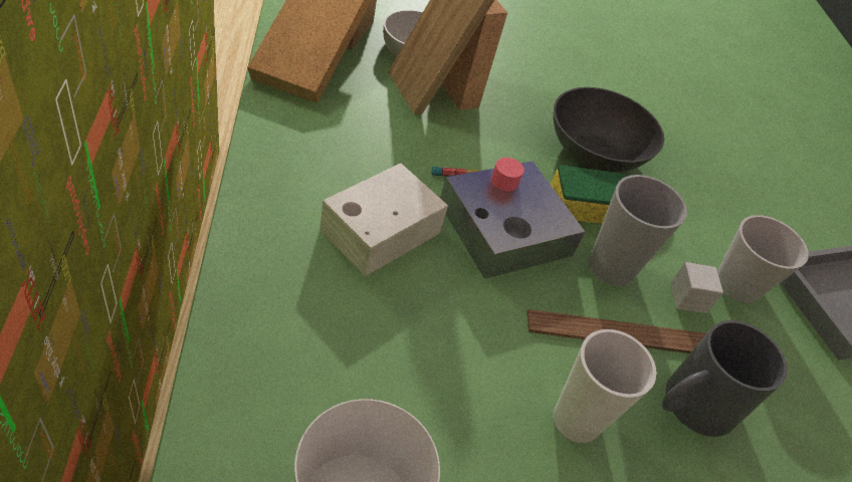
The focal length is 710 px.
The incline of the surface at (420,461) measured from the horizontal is 86°.
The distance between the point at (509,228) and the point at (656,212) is 16 centimeters.
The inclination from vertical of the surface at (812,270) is 89°.
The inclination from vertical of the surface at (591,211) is 0°.
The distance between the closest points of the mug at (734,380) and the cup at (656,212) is 11 centimeters.
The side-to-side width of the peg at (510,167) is 3 centimeters.
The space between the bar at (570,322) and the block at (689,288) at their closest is 3 centimeters.
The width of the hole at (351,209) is 2 centimeters.
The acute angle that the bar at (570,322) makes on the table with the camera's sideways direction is 2°.
